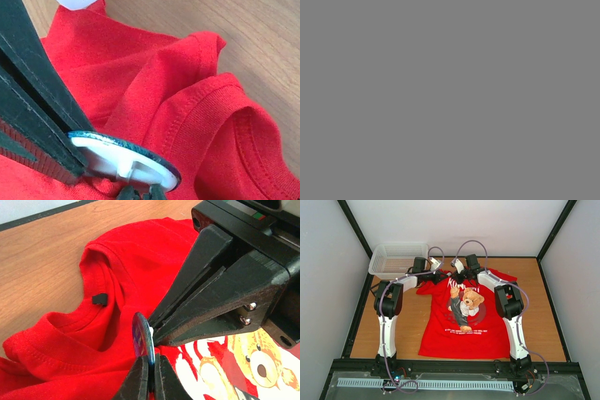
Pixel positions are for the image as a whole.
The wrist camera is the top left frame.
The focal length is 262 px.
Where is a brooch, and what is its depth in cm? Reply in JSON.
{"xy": [120, 156], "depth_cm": 8.7}
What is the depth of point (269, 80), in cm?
18.5
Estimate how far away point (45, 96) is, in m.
0.080
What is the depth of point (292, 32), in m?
0.200
